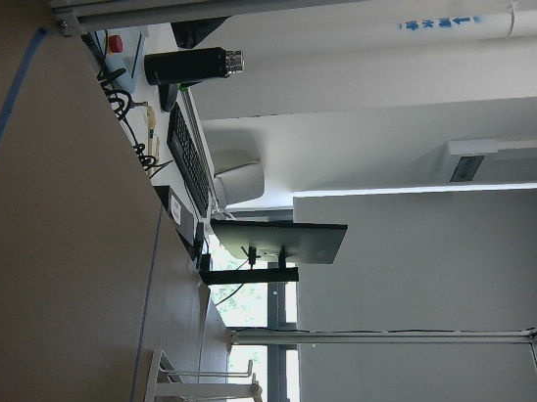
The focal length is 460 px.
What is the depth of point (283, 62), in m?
2.464
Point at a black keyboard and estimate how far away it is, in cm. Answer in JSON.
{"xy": [187, 158], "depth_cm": 134.7}
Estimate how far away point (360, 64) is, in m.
2.377
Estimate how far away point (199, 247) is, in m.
1.310
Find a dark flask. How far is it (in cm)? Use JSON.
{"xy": [216, 63], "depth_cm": 102.8}
